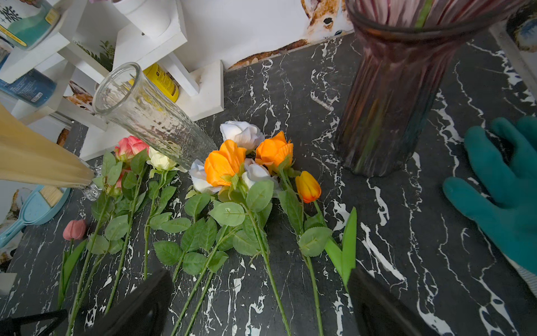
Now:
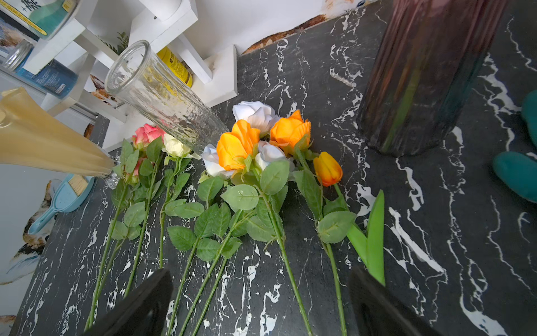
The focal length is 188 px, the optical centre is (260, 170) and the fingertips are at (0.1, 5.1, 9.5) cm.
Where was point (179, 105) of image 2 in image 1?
[167, 124]
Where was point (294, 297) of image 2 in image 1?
[278, 307]
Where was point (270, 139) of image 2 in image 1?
[256, 157]
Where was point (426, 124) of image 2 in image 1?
[391, 150]
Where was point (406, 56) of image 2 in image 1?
[375, 91]
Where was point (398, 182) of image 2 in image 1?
[368, 200]
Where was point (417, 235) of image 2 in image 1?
[383, 248]
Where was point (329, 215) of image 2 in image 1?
[309, 230]
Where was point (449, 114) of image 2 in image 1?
[409, 142]
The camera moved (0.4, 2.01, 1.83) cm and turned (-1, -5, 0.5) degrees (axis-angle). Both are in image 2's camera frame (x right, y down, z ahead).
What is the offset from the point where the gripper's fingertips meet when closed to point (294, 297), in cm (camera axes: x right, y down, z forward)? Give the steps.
Same point in image 1: (278, 307)
Lens distortion: small
Without the rotation = (278, 307) rotated by (1, 5, -0.5) degrees = (296, 303)
Parallax in y = 303 - 297 = 6 px, too small to triangulate
Estimated depth ≈ 24.6 cm
Right of the camera ≈ 4.5 cm
Down from the camera ≈ 15.6 cm
From the fingertips = (right, down, depth) - fingertips = (4.5, 15.6, 24.6) - (0.1, 5.1, 9.5) = (4.4, 10.5, 15.1) cm
Between the fingers? no
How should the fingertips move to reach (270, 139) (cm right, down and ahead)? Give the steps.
Same point in image 1: (256, 157)
Lens distortion: small, but non-square pixels can throw off triangulation
Estimated depth ≈ 29.8 cm
Right of the camera ≈ 1.6 cm
Down from the camera ≈ -4.5 cm
From the fingertips = (right, down, depth) - fingertips = (1.6, -4.5, 29.8) - (0.1, 5.1, 9.5) = (1.5, -9.6, 20.3) cm
Between the fingers? no
